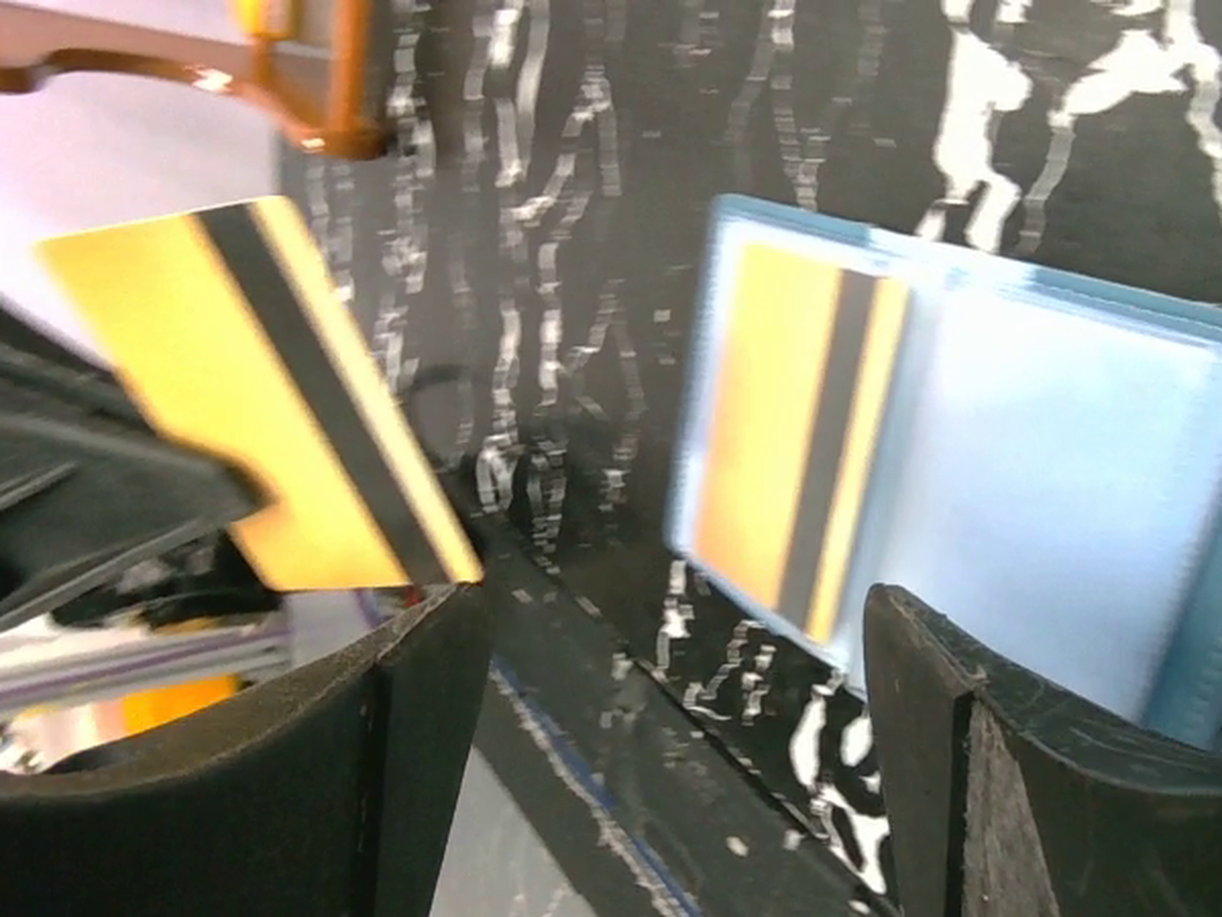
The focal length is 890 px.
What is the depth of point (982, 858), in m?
0.086
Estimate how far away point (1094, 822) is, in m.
0.061
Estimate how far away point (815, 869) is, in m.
0.244
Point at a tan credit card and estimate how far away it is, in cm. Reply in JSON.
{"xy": [227, 331], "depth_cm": 15.6}
